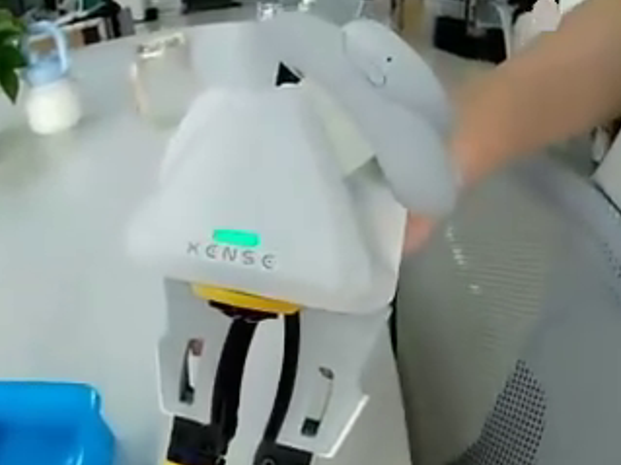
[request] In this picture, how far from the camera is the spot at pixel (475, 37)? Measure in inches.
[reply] Roughly 122 in
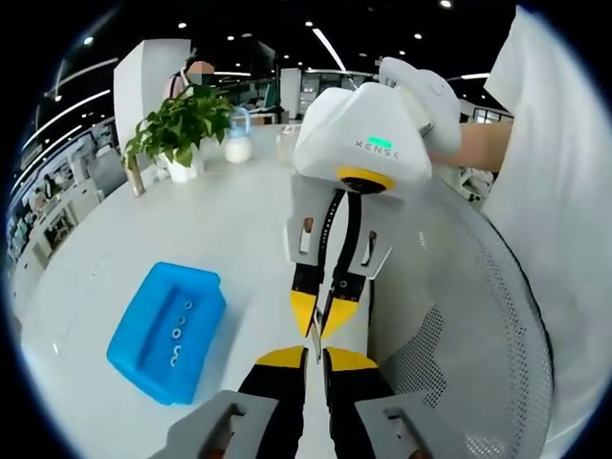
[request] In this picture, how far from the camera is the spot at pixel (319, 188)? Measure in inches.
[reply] Roughly 5 in
